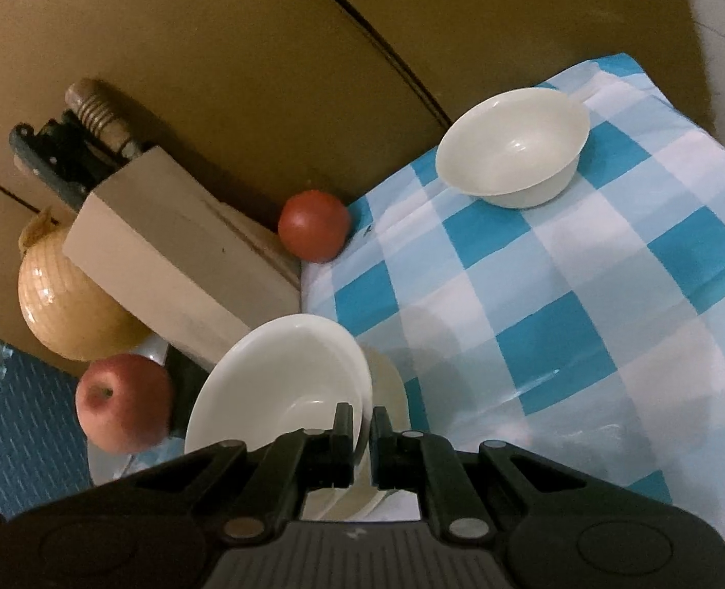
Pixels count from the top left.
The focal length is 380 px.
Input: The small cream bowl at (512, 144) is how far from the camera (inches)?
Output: I'd say 10.4 inches.
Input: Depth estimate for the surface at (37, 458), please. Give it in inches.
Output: Somewhere near 18.6 inches.
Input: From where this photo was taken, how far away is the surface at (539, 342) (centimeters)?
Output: I'd estimate 19.5 centimeters.
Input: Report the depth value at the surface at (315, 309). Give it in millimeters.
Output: I'd estimate 337 millimeters.
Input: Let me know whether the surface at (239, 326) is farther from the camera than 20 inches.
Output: no
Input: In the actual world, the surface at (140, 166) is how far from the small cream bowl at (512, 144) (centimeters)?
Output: ~29.0 centimeters
